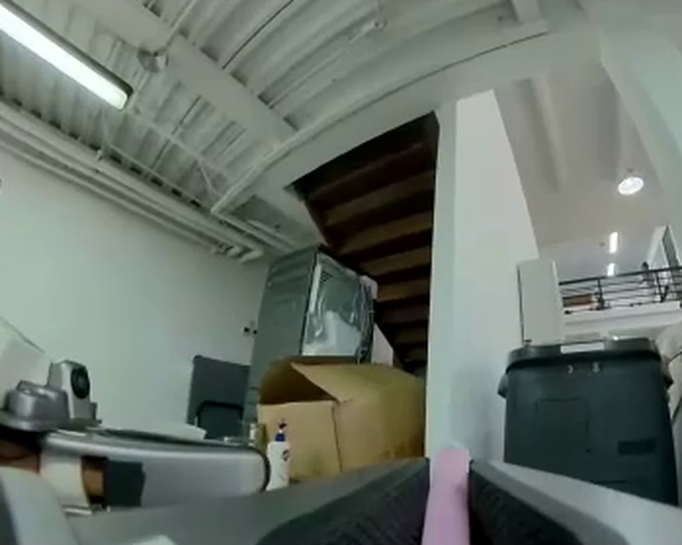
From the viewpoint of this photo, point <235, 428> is 9 ft away.
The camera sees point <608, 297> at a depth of 13 ft.
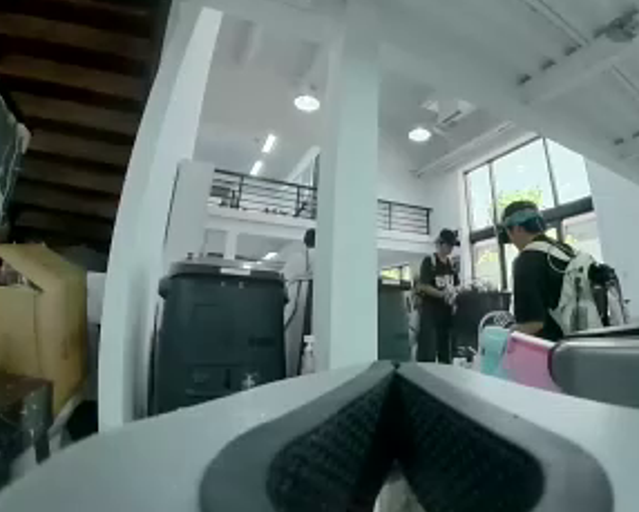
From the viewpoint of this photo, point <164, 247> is 8 ft away.
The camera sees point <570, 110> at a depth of 8 ft.
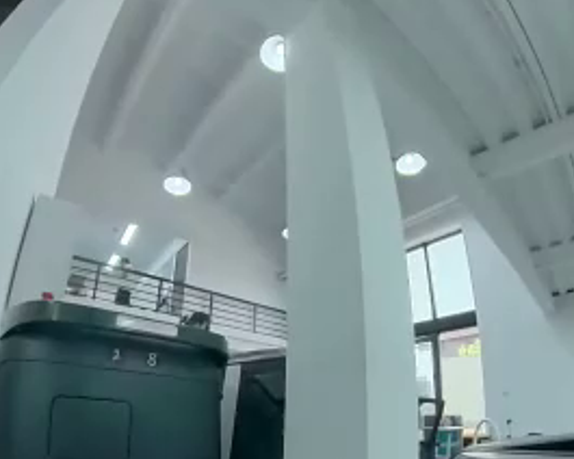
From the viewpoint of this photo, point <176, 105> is 18 ft away.
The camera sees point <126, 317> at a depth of 2 ft.
